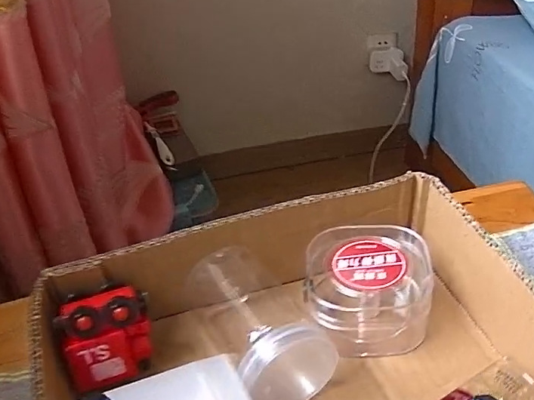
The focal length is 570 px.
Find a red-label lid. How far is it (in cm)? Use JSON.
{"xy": [362, 263], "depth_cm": 32.6}
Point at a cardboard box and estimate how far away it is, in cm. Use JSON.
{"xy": [488, 310], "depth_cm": 32.1}
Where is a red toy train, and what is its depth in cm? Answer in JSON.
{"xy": [106, 327], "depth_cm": 29.7}
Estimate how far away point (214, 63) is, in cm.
125.7
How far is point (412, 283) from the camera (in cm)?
31.3
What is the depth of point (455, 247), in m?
0.340
